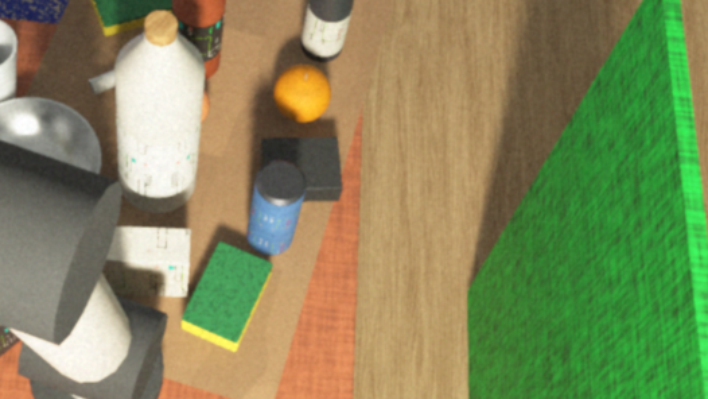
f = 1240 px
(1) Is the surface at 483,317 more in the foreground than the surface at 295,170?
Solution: No.
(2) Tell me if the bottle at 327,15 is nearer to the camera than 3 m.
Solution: Yes.
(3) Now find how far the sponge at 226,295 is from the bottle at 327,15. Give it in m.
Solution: Approx. 0.35 m.
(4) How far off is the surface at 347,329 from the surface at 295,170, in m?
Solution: Approx. 0.20 m.
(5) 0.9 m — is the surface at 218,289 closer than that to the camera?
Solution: No.
